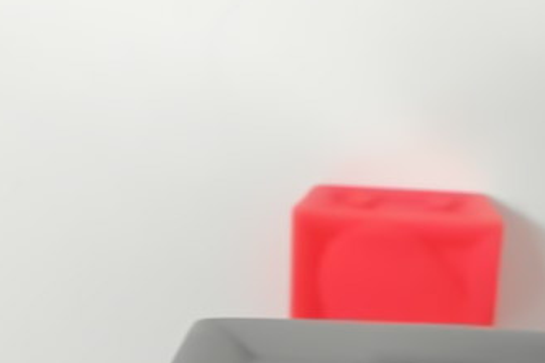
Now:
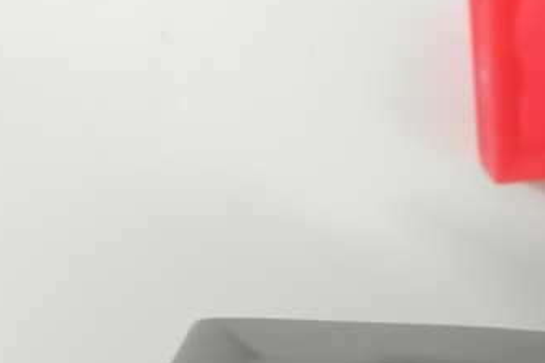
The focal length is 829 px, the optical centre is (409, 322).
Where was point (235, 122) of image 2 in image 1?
[78, 273]
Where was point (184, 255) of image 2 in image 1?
out of view
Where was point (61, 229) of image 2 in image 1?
out of view
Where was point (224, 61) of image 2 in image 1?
[74, 218]
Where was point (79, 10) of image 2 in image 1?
out of view
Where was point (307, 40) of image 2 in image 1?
[157, 211]
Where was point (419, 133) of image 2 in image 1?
[254, 310]
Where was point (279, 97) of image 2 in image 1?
[124, 258]
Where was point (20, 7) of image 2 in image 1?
out of view
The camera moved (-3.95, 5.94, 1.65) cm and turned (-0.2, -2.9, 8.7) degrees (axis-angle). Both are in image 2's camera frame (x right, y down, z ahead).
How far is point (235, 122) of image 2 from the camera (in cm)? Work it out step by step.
Same point in image 1: (78, 273)
Lens distortion: small
Without the rotation = (78, 273) rotated by (0.2, 2.9, -8.7) degrees = (122, 318)
Shift in y = 318 - 122 = 196 px
Pixels from centre = 318 - 322 = -4 px
Depth = (focal length × move down - pixels from centre × move ahead) / shift = (829 × 5.94 - (-4) × 1.65) / 196 = (4924.26 - (-6.6)) / 196 = 4930.86 / 196 = 25.2 cm
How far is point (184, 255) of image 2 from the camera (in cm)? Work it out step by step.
Same point in image 1: out of view, so can't triangulate
Depth by eye ≈ 26.6 cm
